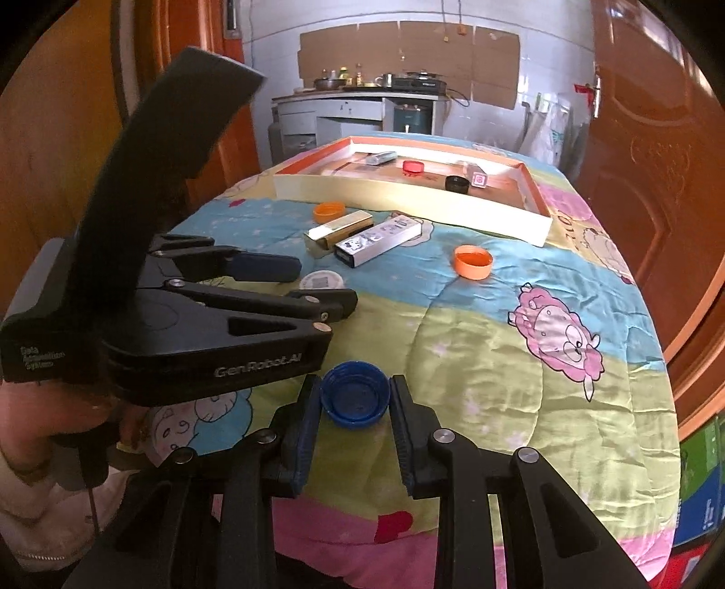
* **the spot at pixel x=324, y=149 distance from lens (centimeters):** 36.7
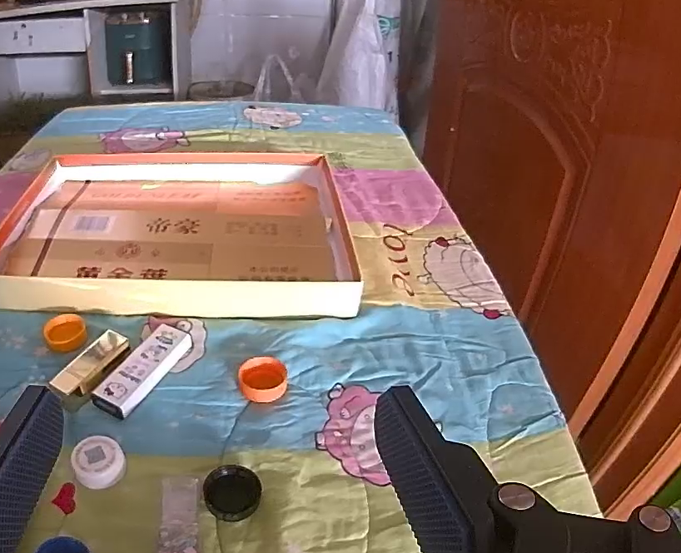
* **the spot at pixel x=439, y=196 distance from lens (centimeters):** 57.5
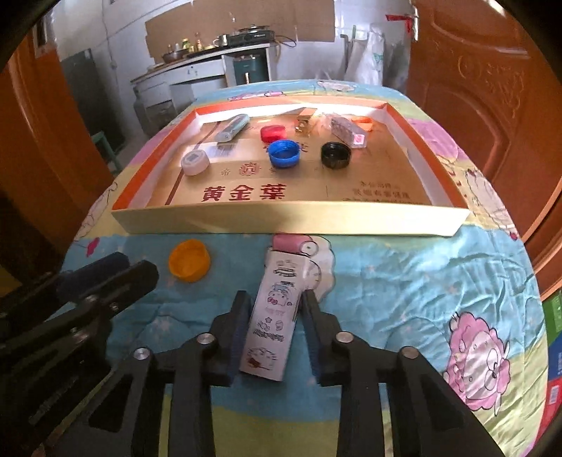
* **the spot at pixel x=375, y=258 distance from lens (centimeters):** 13.6
